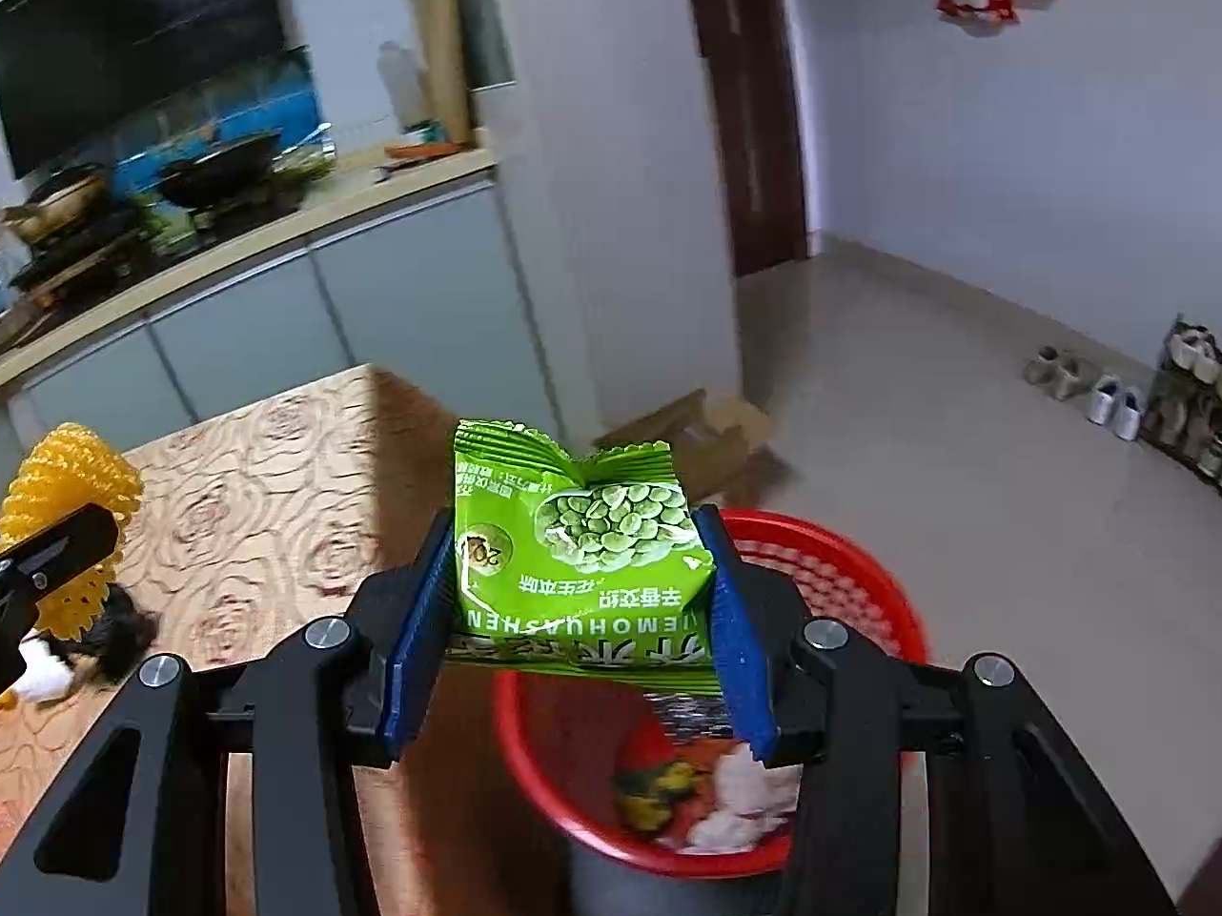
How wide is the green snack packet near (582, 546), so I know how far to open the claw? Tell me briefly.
The green snack packet near (582, 546): about 45 mm.
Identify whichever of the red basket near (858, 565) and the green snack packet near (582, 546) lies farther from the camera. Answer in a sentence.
The red basket is further away.
